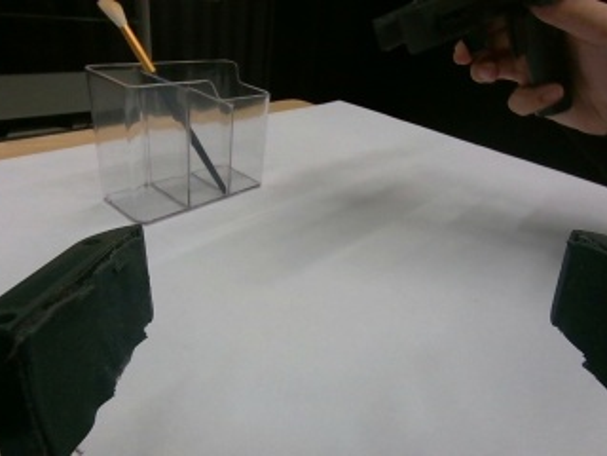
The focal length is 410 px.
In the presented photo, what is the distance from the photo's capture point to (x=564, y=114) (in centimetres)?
30.1

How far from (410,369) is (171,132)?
22.1 cm

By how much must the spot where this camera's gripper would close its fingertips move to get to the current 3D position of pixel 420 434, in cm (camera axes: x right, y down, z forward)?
(4.2, 8.8, 7.7)

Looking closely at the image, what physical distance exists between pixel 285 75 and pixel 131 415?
1527mm

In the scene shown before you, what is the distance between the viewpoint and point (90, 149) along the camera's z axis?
42.2 cm

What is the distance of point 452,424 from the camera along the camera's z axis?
7.70 inches

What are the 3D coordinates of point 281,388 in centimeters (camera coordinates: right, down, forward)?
(-1.1, 7.9, 20.3)

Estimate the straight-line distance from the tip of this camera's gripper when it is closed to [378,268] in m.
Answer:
0.194

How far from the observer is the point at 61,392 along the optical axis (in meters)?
0.062

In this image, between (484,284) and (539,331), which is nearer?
(539,331)

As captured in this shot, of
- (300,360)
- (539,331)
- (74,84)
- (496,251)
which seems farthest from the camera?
(74,84)

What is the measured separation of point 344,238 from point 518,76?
0.183m

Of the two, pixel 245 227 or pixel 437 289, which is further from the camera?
pixel 245 227

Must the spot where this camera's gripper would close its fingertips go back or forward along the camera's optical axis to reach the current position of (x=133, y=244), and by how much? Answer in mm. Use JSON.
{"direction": "back", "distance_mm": 30}

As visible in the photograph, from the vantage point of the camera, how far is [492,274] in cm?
31.2

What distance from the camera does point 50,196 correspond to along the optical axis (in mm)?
333

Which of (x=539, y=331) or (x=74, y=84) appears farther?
(x=74, y=84)

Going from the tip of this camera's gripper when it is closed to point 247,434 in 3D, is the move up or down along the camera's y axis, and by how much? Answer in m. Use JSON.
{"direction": "down", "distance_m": 0.083}

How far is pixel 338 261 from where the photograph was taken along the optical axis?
0.303 m

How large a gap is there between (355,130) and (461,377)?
0.429 metres

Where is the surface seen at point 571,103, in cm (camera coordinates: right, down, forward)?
(19.4, -9.0, 29.2)

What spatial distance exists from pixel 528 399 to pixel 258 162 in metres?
0.273

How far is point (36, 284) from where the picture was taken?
2.60 inches

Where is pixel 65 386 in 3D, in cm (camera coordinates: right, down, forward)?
(-3.6, 2.4, 6.3)

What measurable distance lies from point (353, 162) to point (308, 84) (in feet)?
3.445

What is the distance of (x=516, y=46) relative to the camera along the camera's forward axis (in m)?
0.286

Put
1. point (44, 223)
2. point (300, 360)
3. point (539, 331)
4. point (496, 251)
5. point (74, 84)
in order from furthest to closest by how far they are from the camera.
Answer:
point (74, 84), point (496, 251), point (44, 223), point (539, 331), point (300, 360)
